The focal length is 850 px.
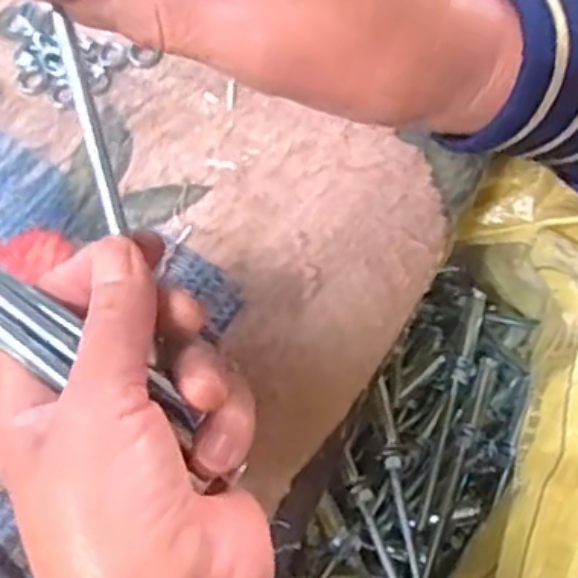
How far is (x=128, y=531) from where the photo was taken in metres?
0.209

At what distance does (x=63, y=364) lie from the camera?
0.250 m

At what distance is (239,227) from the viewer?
0.329 metres

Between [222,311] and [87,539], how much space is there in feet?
0.405

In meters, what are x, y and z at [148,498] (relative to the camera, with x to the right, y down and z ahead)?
(-0.036, 0.053, 0.214)

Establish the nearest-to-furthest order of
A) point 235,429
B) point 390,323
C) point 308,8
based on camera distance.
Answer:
point 308,8 → point 235,429 → point 390,323

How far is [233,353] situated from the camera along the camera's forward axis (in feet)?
1.034

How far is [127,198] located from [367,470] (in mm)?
196

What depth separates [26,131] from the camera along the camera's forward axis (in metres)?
0.356

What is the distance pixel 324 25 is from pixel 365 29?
1.2 centimetres

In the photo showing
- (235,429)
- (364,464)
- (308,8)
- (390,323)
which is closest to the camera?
(308,8)

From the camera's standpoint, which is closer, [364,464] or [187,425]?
[187,425]

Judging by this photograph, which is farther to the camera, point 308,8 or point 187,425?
point 187,425

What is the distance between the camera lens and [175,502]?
0.220 m

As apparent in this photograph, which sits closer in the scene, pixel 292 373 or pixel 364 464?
pixel 292 373

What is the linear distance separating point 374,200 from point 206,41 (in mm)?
130

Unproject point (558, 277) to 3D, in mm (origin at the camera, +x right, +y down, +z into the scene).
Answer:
(125, -5, 396)

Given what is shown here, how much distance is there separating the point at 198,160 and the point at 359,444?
18.8 cm

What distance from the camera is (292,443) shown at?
0.347 m

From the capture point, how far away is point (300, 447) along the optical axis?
352mm

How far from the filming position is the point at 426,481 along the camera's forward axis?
1.507 ft

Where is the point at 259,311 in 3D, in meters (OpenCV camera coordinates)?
(-0.011, 0.009, 0.323)
